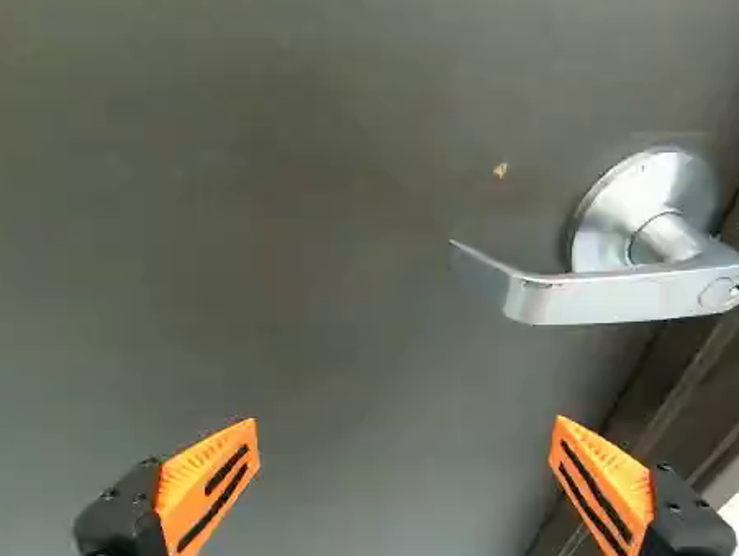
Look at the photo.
distance from camera to point (43, 104)? Measure in cm. Roughly is fine. Answer in a sentence. It's roughly 17 centimetres from the lens.
From the viewpoint of this shot, is the lever at (620, 292) under 8 centimetres away? No
camera to point (81, 20) longer than camera to point (482, 136)? No
